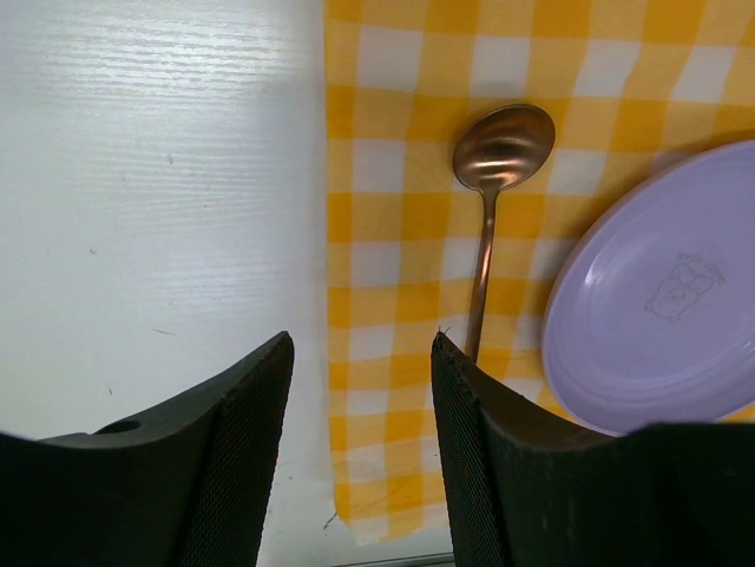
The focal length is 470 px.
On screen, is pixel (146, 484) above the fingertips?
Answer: no
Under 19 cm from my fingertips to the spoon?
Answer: yes
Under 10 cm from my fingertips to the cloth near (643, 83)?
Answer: no
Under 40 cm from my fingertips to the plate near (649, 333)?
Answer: yes
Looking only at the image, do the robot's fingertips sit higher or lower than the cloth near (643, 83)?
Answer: lower
